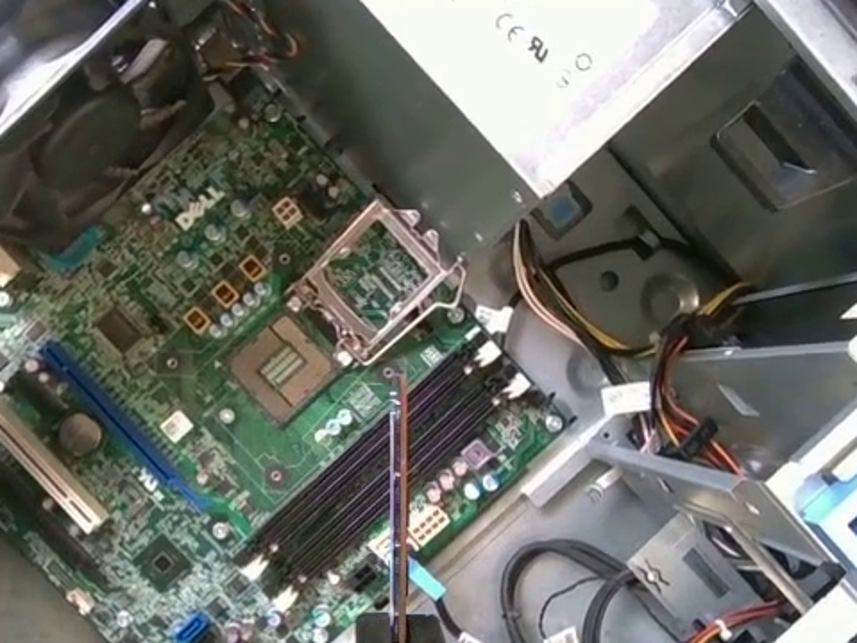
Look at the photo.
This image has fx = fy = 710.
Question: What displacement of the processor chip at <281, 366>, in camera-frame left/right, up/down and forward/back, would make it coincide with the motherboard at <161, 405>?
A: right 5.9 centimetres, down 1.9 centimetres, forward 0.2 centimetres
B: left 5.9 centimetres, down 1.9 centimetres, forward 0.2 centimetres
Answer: B

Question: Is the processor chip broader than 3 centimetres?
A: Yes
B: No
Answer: A

